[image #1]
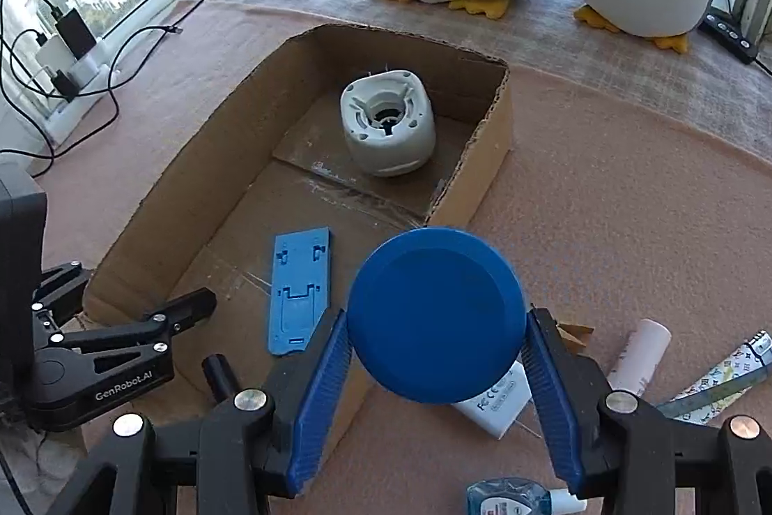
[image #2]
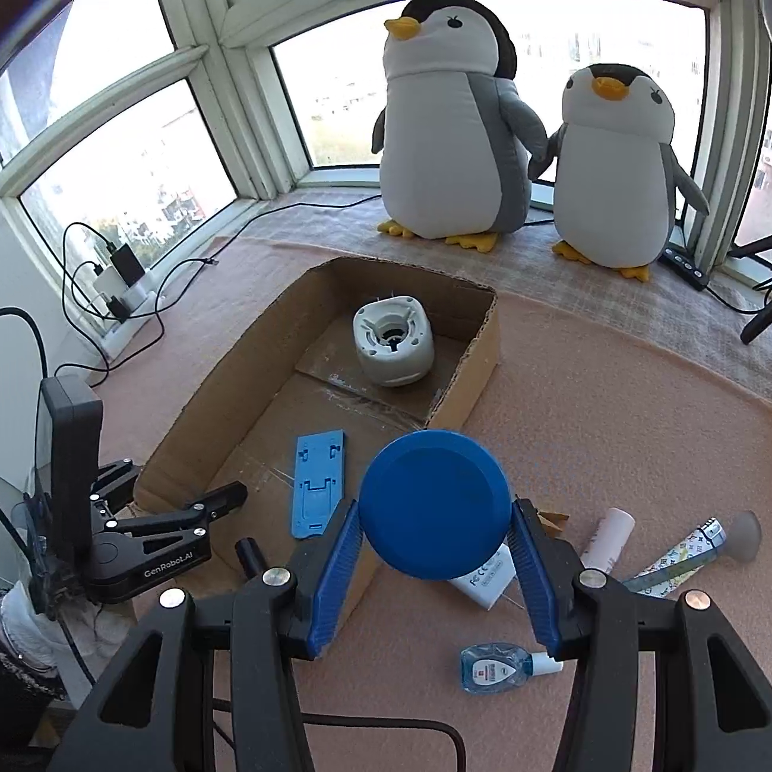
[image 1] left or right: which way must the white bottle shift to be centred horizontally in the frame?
left
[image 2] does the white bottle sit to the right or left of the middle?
right
